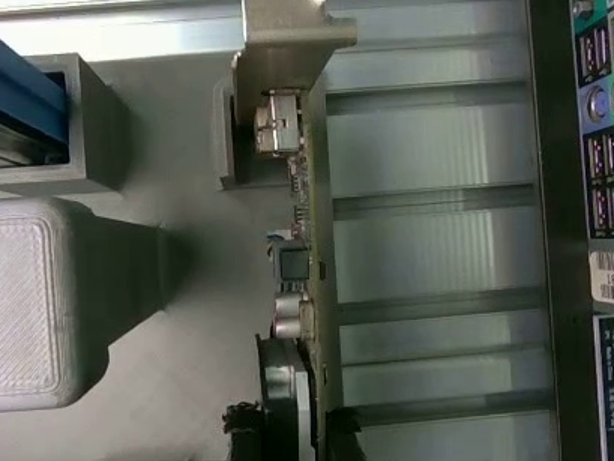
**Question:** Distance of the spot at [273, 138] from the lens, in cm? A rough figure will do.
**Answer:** Looks like 14 cm.

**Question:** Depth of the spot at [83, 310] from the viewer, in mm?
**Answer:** The depth is 79 mm.

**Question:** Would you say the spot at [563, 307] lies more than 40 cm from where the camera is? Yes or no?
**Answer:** No

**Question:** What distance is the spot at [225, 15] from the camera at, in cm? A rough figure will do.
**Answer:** 22 cm from the camera.

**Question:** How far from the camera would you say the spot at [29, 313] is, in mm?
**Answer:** Looks like 74 mm.

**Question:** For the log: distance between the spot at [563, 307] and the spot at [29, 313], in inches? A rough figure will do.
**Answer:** ~8 in

